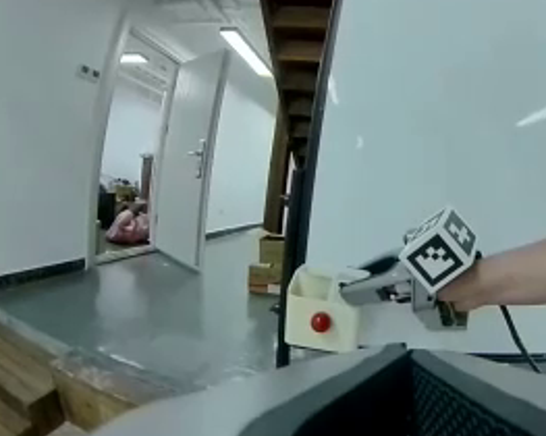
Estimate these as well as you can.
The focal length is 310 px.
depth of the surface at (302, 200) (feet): 1.9
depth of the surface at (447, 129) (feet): 1.6
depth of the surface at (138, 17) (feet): 8.7
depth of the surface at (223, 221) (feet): 13.3
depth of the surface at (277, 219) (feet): 10.5
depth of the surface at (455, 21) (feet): 1.5
